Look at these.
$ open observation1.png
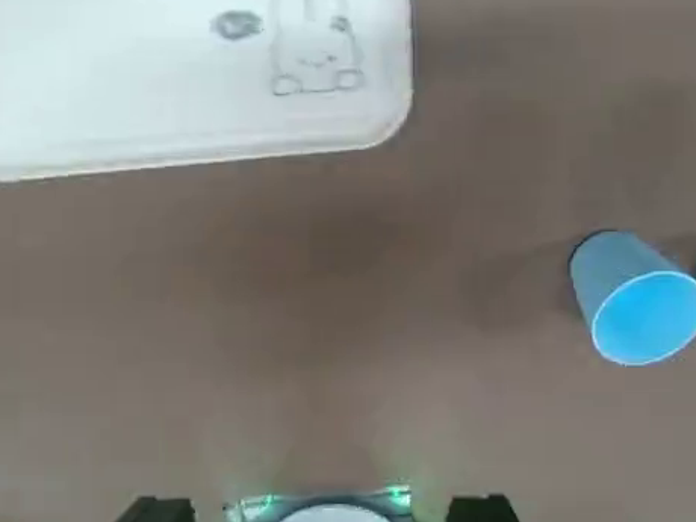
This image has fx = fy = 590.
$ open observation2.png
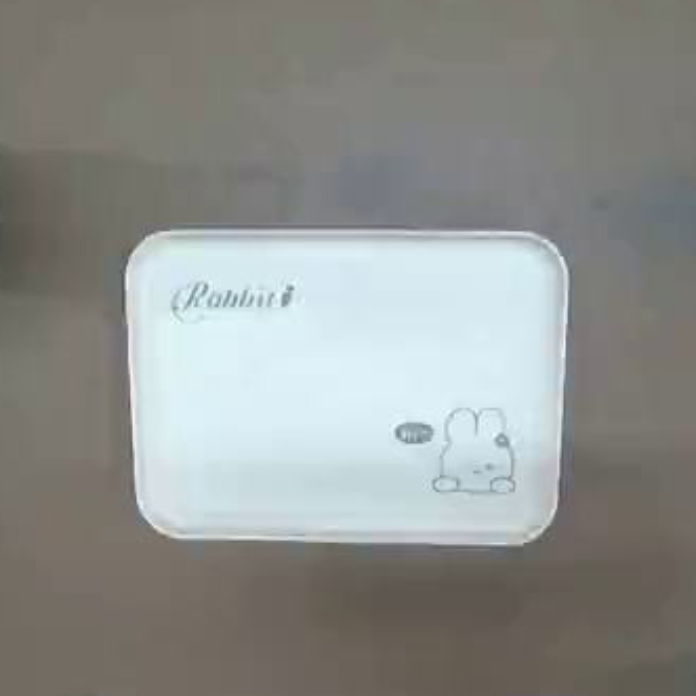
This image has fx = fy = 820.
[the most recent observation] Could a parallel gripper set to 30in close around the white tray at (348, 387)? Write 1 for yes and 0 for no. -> 1
